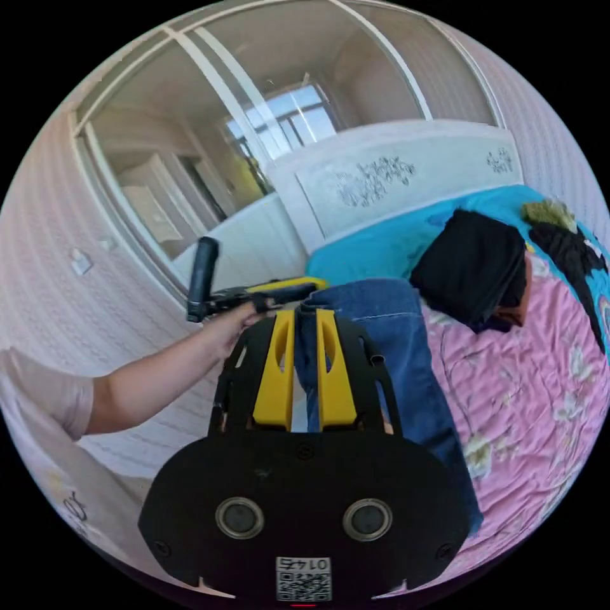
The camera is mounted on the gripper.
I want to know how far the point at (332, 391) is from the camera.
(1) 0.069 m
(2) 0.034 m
1
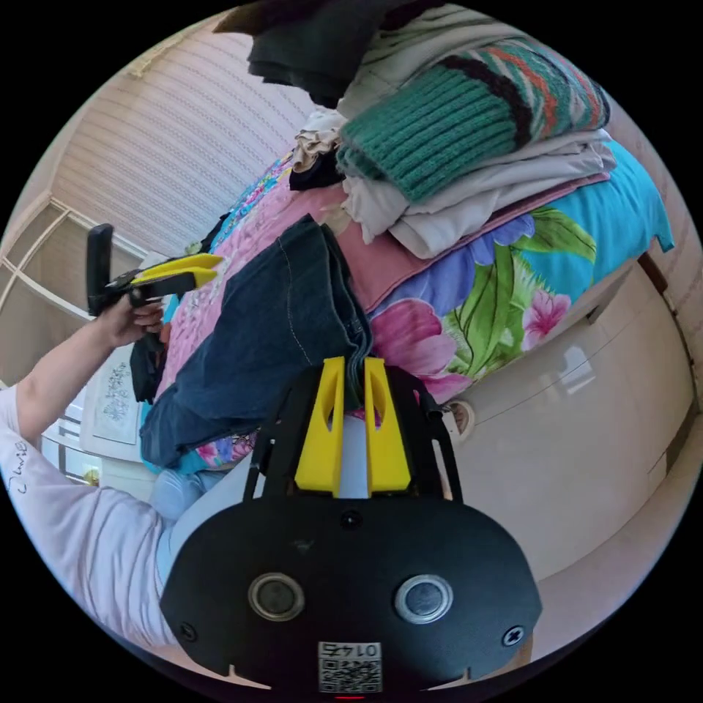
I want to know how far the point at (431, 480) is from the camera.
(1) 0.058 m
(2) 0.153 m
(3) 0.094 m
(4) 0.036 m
1
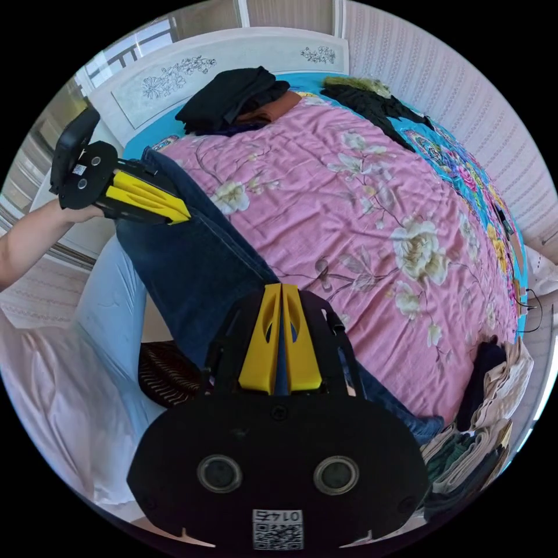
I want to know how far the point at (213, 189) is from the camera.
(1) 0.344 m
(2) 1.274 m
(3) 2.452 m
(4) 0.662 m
1
